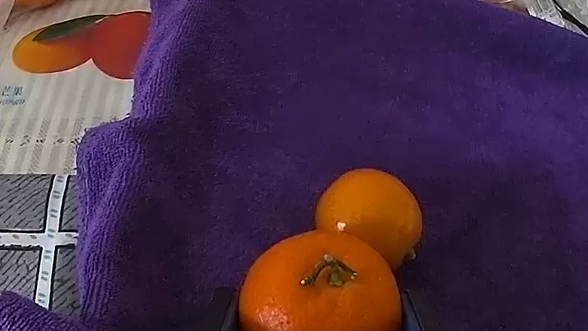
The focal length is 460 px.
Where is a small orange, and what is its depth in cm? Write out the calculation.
Pixel: (320, 303)
Edge pixels: (239, 310), (401, 310)
Span in pixels = 401 − 239 = 162 px
Actual span ≈ 3.8 cm
Distance from the camera = focal length × actual span / span in pixels = 460 × 3.8 / 162 = 10.8 cm
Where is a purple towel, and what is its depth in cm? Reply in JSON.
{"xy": [551, 159], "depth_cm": 20.3}
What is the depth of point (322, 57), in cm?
20.3
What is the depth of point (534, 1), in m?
0.24
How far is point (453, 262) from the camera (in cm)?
16.0
